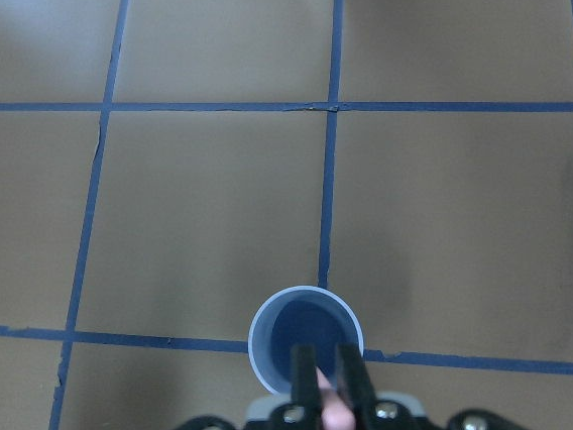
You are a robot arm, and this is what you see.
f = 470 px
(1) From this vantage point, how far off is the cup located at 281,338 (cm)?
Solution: 39.9 cm or so.
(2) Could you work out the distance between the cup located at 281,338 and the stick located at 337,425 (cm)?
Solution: My estimate is 27.8 cm.
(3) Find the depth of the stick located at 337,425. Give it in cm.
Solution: About 12.6 cm from the camera.
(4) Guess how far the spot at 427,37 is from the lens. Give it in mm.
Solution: That's 473 mm.
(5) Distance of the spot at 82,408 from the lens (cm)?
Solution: Approximately 43.5 cm.
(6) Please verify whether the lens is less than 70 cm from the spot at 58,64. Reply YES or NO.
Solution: YES.
